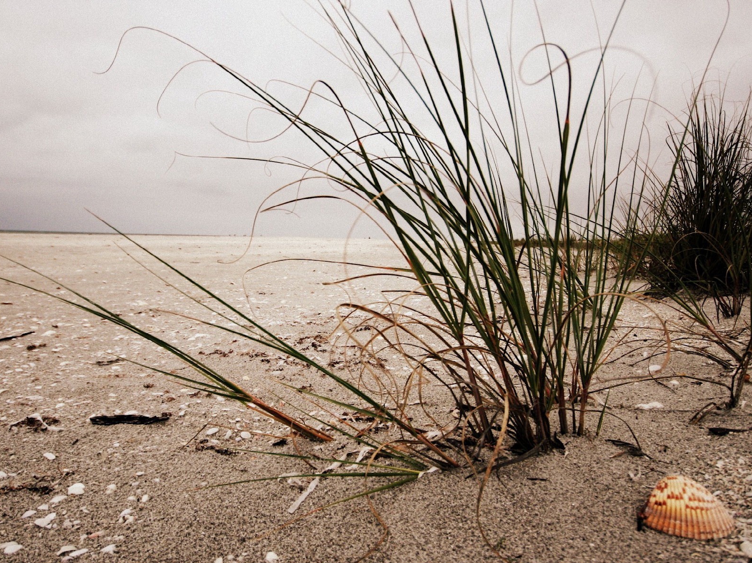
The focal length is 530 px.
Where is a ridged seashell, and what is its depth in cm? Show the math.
Pixel: (685, 510)
Edges: (648, 498), (733, 525)
Size in pixels = √((733 - 648)² + (525 - 498)²) = 89 px
Real size ≈ 6.8 cm
Depth = focal length × real size / size in pixels = 530 × 6.8 / 89 = 40.5 cm
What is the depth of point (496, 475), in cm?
50.3
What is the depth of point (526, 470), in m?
0.507
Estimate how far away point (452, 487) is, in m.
0.501
